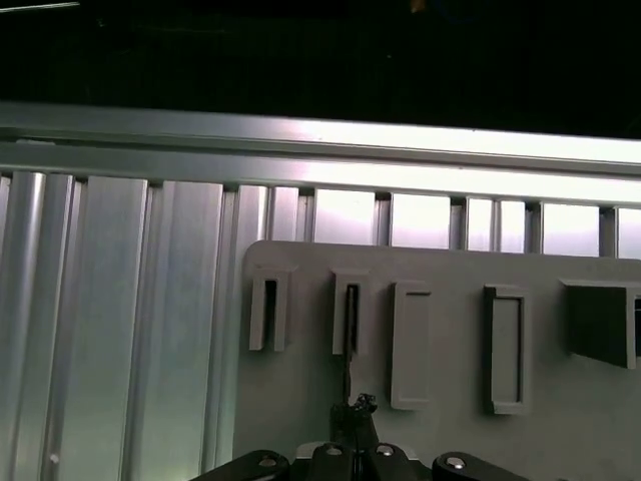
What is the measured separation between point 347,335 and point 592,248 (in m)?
0.138

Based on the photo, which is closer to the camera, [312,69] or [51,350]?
[51,350]

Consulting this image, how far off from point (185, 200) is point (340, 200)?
79 millimetres

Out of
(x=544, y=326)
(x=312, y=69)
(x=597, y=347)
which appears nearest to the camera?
(x=597, y=347)

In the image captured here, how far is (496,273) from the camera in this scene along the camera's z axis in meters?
0.197

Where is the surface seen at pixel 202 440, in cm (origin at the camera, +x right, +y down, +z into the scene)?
(-5.8, 9.7, 19.6)

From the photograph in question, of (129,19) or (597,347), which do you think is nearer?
(597,347)

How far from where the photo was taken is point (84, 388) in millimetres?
197

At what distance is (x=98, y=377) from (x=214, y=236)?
0.091 m

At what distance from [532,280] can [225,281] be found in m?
0.154

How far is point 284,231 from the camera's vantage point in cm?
20.3

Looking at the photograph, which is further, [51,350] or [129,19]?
[129,19]

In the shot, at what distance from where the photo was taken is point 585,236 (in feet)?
0.674

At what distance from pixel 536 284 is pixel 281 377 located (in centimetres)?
13.5

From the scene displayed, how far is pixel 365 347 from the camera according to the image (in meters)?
0.180

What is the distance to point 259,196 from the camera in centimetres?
20.4

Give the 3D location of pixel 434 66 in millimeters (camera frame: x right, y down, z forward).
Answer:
(271, -422, 928)

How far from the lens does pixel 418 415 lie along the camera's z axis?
0.634 ft

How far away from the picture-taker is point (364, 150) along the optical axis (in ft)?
0.675

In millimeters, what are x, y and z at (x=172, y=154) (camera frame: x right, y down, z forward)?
(-75, -47, 204)

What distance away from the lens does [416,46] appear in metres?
0.932

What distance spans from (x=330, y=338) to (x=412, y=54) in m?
0.913

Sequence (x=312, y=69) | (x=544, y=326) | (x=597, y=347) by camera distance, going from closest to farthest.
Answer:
(x=597, y=347)
(x=544, y=326)
(x=312, y=69)
